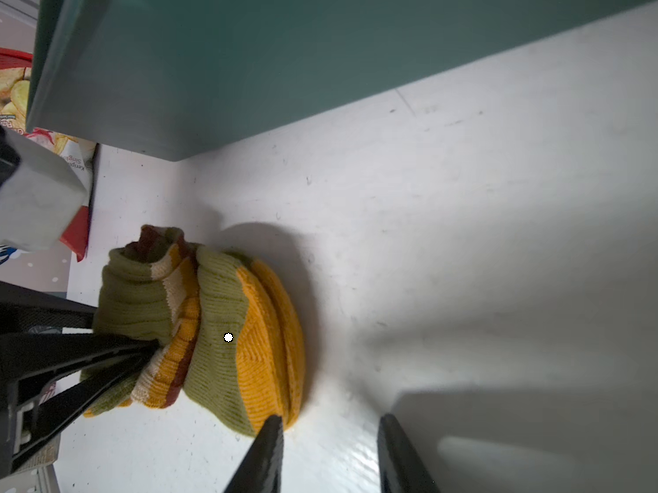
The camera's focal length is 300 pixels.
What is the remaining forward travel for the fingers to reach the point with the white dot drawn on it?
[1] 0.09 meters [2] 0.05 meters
[2] 0.05 meters
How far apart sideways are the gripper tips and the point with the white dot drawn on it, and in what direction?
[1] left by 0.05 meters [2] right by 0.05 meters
[1] left by 0.05 meters
